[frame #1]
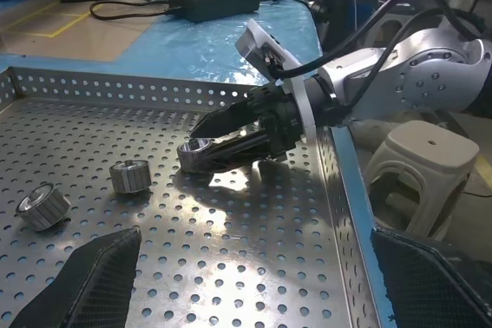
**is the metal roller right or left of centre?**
left

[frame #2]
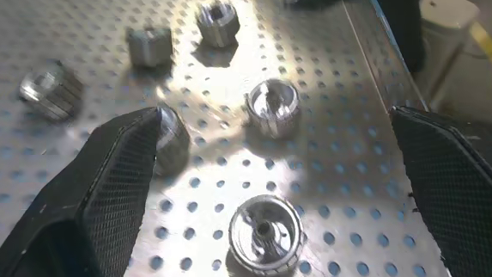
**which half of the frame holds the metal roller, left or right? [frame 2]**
left

